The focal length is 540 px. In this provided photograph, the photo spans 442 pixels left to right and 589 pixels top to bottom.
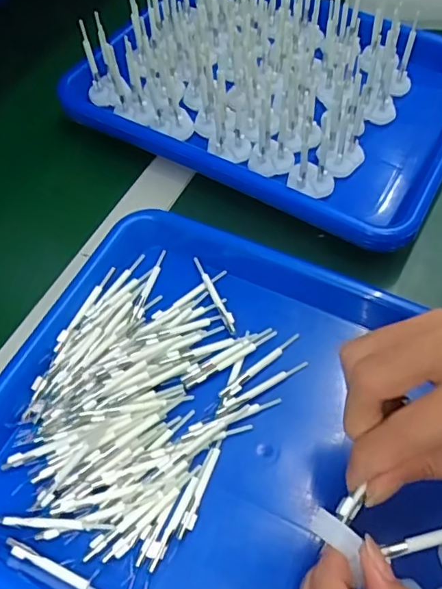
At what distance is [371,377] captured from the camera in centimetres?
23.0

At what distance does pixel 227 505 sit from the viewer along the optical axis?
0.323m

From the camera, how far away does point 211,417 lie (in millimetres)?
341

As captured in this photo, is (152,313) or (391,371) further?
(152,313)

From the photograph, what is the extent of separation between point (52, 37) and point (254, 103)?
0.385m

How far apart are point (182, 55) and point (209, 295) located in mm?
252

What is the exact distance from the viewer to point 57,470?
32.5 cm

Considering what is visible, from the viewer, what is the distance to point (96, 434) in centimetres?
33.0

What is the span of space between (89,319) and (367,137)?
0.273 m

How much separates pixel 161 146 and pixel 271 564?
307 millimetres

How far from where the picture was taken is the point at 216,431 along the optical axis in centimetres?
33.5

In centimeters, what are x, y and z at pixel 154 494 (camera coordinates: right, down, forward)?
(-3.8, 11.4, 32.0)

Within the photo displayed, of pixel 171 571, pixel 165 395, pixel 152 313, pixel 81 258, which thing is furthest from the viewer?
pixel 81 258

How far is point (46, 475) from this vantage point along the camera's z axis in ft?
1.067

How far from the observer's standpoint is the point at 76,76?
476mm

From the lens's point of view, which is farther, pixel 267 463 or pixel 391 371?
pixel 267 463

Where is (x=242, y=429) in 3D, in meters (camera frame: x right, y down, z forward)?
(0.014, 0.083, 0.340)

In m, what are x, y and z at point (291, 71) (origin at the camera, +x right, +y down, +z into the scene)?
(0.065, -0.205, 0.474)

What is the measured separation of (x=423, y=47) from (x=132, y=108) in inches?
11.04

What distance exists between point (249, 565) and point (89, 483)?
3.99 inches

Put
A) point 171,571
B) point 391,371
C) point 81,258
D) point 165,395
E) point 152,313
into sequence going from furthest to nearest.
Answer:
point 81,258 > point 152,313 > point 165,395 > point 171,571 > point 391,371

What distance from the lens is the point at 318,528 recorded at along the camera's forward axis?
0.231 meters

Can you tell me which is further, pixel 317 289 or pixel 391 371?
pixel 317 289
